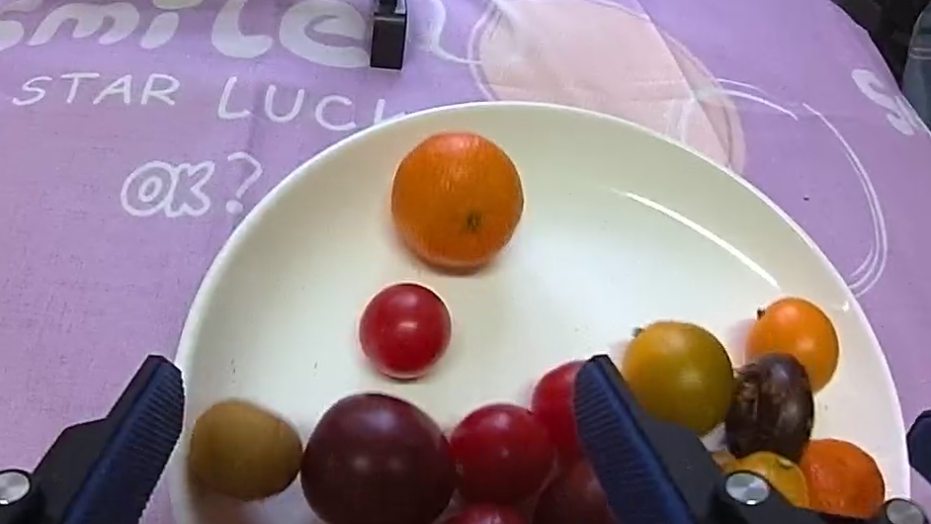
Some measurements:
[request] Compare the true physical dimensions of the smooth round orange fruit at pixel <454, 189> and the tomato at pixel <404, 327>. Which is smaller?
A. the tomato
B. the smooth round orange fruit
[reply] A
[request] Seen from the wrist camera, is moving the tomato at pixel <404, 327> toward the plate at pixel <634, 229> a move to the right or to the left?
A. right
B. left
[reply] A
[request] For the plate at pixel <634, 229> to end up at the smooth round orange fruit at pixel <454, 189>, does it shift right or left?
A. right
B. left
[reply] B
[request] With respect to the picture, does the tomato at pixel <404, 327> head down or up to reach the smooth round orange fruit at pixel <454, 189>?
A. down
B. up
[reply] B
[request] Is the plate at pixel <634, 229> down or up from the tomato at pixel <404, 327> as it appears in the image?
A. up
B. down
[reply] A
